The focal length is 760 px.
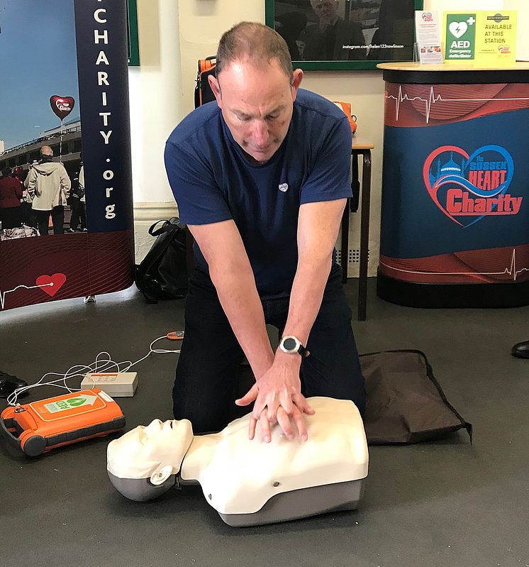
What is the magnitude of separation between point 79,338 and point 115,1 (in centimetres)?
124

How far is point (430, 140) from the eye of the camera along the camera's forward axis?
2963 millimetres

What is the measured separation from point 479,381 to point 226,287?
106 cm

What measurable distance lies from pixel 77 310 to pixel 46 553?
162 centimetres

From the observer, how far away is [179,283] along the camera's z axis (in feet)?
10.6

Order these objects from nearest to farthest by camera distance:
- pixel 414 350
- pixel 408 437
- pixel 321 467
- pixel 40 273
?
pixel 321 467 → pixel 408 437 → pixel 414 350 → pixel 40 273

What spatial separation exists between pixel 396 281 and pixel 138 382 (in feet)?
4.03

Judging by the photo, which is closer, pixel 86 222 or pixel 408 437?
pixel 408 437

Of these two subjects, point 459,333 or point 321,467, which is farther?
point 459,333

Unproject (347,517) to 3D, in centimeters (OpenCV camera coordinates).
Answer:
(19, 52, 170)

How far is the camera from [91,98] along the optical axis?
2850 mm

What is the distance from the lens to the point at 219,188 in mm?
1817

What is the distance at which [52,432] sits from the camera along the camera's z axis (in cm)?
198

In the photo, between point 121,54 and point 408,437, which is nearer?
point 408,437

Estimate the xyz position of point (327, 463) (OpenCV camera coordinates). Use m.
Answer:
(0.13, 0.38, 1.60)

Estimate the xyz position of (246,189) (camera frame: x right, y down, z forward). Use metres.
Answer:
(-0.04, -0.23, 1.84)

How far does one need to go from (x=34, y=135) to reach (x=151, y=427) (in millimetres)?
1519

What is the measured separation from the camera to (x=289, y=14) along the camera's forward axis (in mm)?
3154

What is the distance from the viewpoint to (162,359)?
2.62 m

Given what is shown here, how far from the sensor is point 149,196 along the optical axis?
3535 millimetres

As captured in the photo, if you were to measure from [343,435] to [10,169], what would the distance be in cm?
173

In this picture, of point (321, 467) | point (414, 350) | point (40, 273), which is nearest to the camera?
point (321, 467)

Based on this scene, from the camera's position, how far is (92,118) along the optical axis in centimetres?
287
